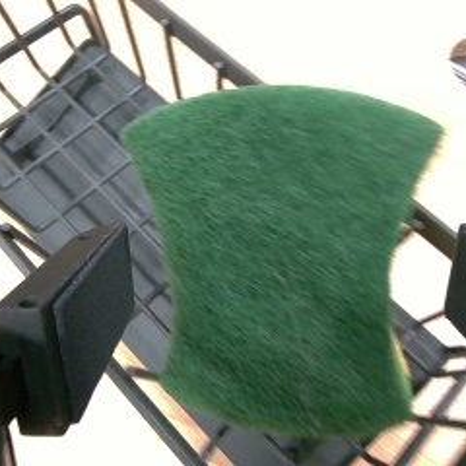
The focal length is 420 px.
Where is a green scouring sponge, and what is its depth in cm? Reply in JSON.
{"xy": [280, 166], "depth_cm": 10.1}
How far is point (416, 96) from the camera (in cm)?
26.1
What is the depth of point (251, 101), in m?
0.101
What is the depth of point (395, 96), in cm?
26.1
